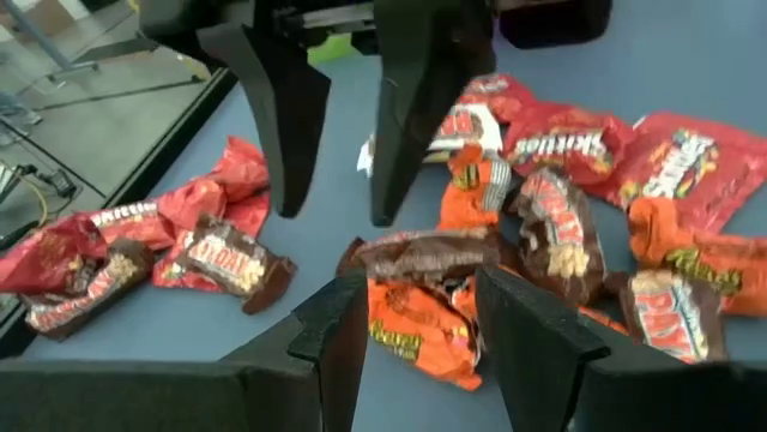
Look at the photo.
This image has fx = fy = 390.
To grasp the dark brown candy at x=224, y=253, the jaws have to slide left.
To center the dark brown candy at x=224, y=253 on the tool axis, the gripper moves 0.114 m left and 0.050 m down.
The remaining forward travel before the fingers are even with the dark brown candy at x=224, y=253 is 0.129 m.
